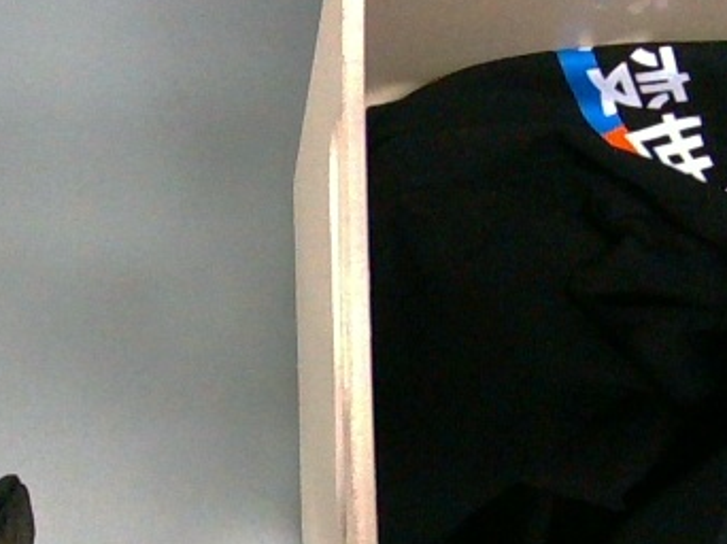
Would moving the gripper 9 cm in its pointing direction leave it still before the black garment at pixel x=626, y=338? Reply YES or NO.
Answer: YES
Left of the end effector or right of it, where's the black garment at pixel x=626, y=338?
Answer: right
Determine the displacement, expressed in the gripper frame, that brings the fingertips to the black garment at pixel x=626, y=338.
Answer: 11.5 cm to the right, 8.6 cm down, 19.9 cm forward
